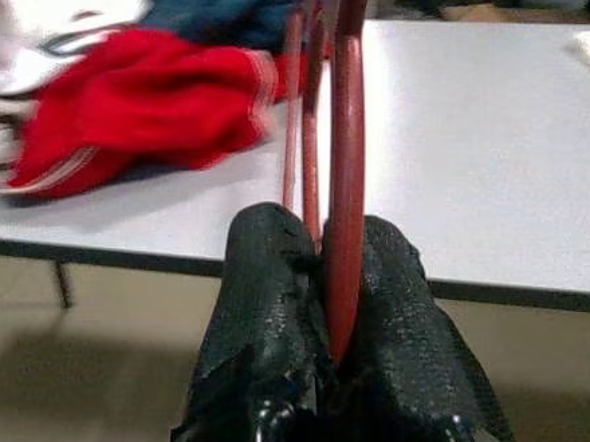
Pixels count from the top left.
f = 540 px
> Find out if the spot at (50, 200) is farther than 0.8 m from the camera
no
